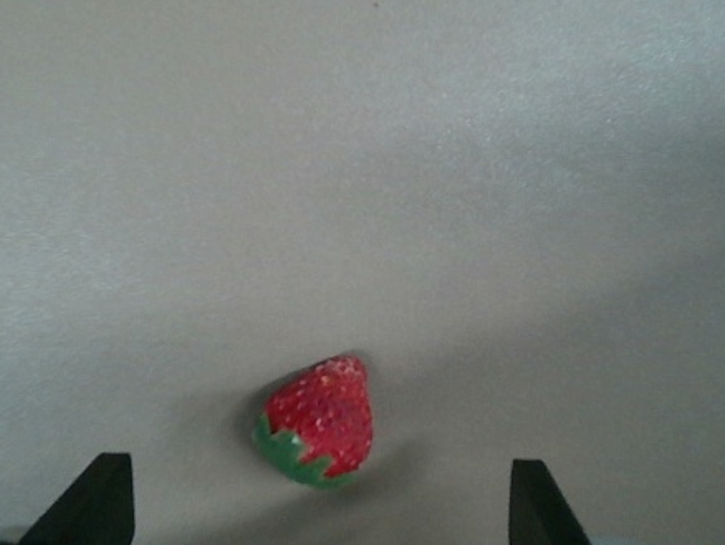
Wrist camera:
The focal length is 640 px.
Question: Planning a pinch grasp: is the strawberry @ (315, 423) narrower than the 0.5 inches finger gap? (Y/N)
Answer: N

